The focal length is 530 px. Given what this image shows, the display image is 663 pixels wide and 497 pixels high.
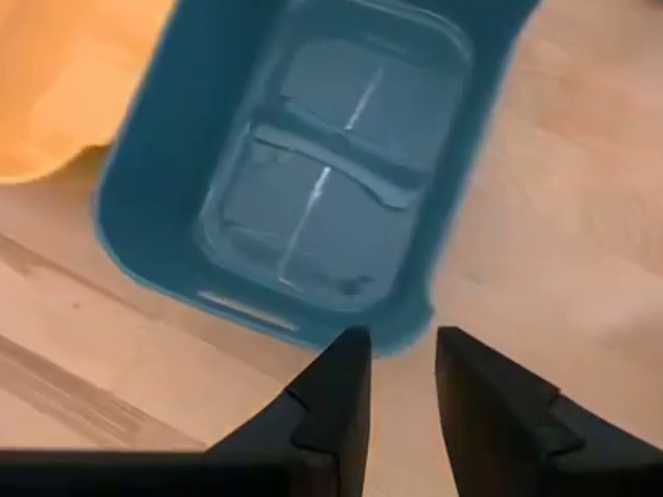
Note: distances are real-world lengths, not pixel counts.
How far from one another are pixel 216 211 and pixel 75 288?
0.288ft

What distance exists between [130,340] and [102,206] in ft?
0.328

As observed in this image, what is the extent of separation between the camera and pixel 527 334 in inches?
10.77

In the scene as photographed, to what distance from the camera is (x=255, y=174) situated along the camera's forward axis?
289 mm

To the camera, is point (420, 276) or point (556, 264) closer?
point (420, 276)

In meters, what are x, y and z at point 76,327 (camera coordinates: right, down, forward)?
(-0.137, 0.043, 0.287)

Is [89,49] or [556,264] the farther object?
[89,49]

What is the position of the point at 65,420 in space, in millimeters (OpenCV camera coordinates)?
(-140, 91, 281)

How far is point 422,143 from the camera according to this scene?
28.5 cm

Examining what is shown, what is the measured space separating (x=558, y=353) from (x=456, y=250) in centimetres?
7.7

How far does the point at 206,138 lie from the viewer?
0.272 m

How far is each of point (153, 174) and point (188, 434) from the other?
0.448 ft

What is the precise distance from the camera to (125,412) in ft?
0.919

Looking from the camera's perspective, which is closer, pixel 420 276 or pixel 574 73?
pixel 420 276

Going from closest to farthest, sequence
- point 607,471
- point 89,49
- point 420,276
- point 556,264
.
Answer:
point 607,471
point 420,276
point 556,264
point 89,49

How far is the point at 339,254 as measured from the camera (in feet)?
0.923

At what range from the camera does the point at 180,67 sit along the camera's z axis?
23.3 cm

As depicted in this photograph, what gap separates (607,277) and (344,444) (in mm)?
259

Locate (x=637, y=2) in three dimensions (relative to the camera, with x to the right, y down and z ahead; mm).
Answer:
(176, -141, 292)

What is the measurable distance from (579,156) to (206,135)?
20.1 cm

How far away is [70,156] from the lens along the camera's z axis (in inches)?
8.60

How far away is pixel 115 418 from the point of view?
280 millimetres

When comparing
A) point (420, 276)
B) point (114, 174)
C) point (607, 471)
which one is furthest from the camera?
point (420, 276)
